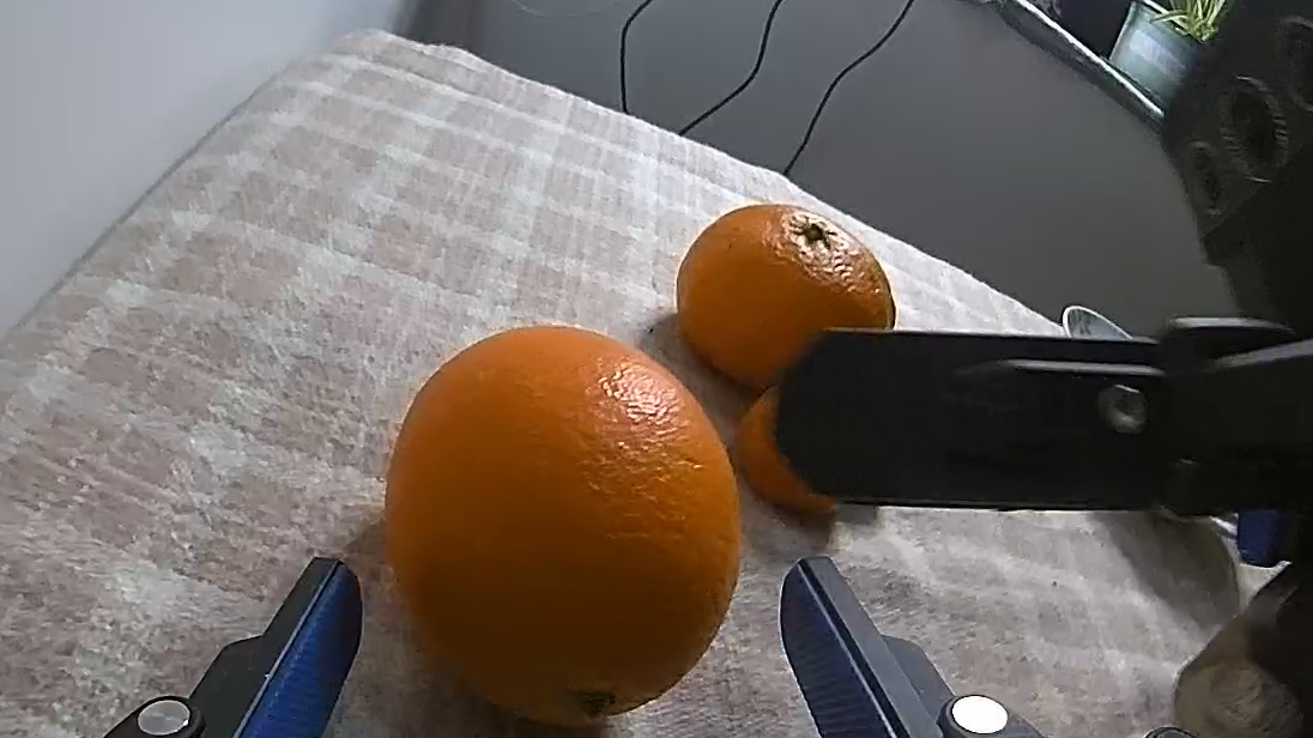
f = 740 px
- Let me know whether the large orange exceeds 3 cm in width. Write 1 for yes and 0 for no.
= 1
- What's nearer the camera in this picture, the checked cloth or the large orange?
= large orange
